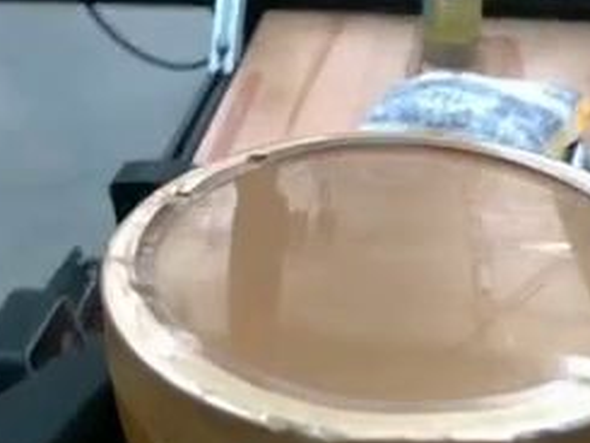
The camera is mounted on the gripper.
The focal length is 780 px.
The spot at column 107, row 80 appears at a camera distance of 229.2 centimeters.
The spot at column 559, row 304 lies at roughly 8.4 centimeters from the camera.
Of the spot at column 574, row 133 and the spot at column 420, row 58, the one in front from the camera's view is the spot at column 574, row 133.
The camera is separated from the spot at column 453, row 148 by 10.6 centimeters.
Measured in 3D, the distance from the spot at column 420, row 58 to the spot at column 174, row 225 is 55.2 centimeters.
The distance from the spot at column 559, row 304 to the spot at column 107, row 80 is 232.0 centimeters.
The distance from the camera to the spot at column 44, row 169 exceeds that to the spot at column 174, row 225 by 186.6 centimeters.
